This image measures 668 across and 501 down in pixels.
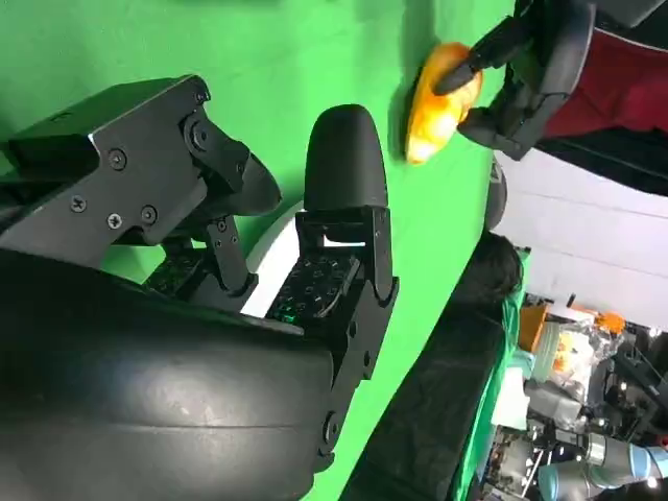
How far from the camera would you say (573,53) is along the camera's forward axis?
0.299m

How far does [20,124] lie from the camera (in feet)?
0.446

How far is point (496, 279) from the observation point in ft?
2.821

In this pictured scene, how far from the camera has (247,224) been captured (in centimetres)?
24.1

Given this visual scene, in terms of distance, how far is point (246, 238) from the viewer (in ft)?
0.796

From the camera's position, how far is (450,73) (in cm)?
36.0

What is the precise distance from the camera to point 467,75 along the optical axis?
1.175ft

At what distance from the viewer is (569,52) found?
29.9 cm
